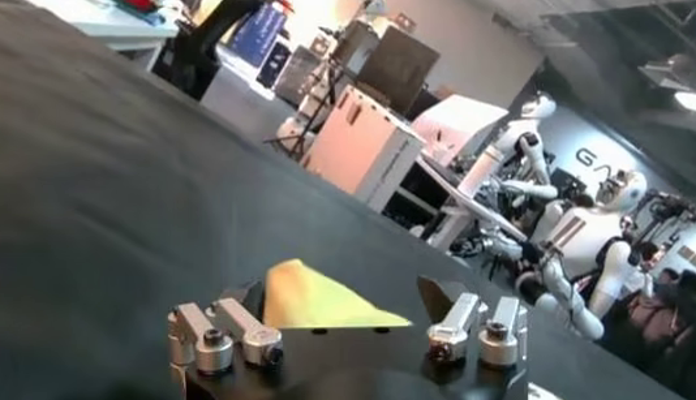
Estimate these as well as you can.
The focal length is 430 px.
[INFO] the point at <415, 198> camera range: 399.8 cm
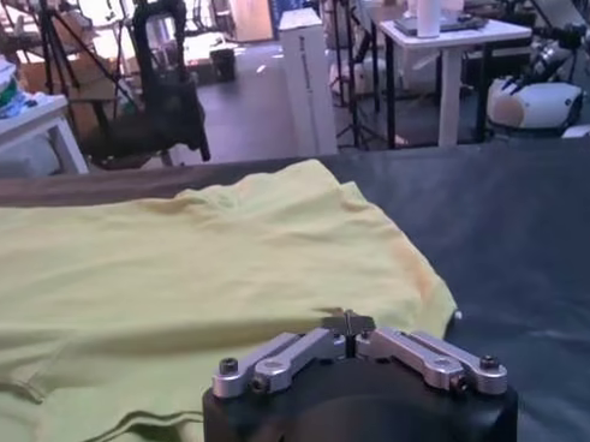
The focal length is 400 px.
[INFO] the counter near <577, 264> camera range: 28.0 cm
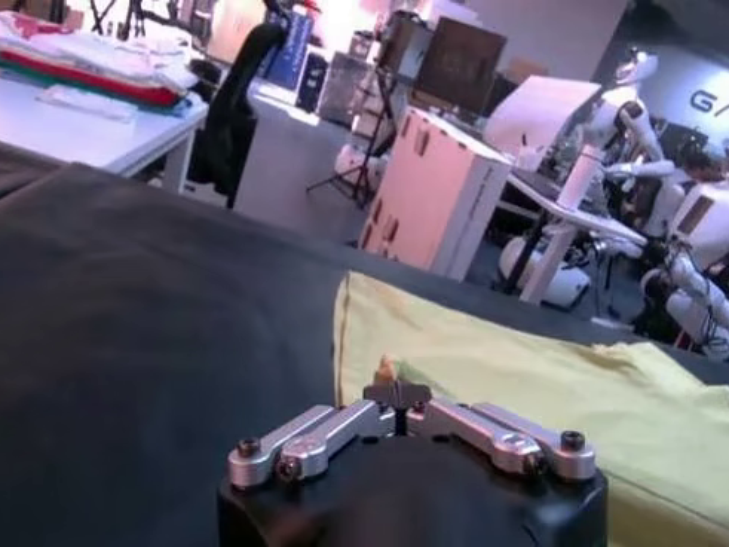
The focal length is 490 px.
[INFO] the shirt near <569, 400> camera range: 47.8 cm
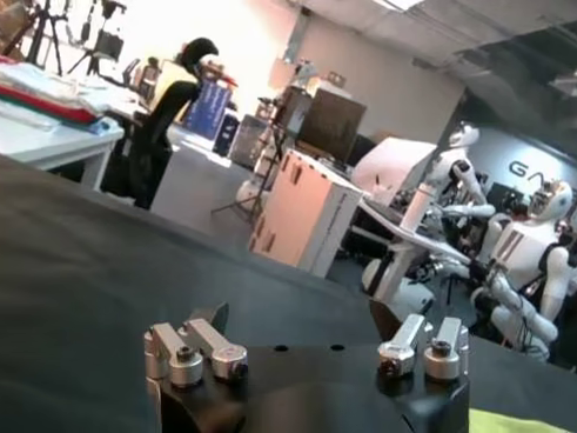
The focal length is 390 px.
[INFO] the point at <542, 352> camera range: 203.0 cm
